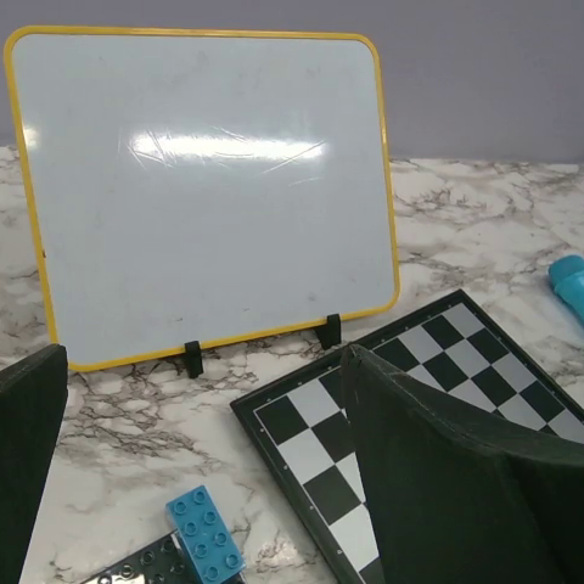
Should a planner that only sees the left half of the picture be able to grasp the black-and-white chessboard at (449, 346)?
=> No
Which vertical edge of the picture, left or right, is nearest to the board at (198, 163)?
=> Left
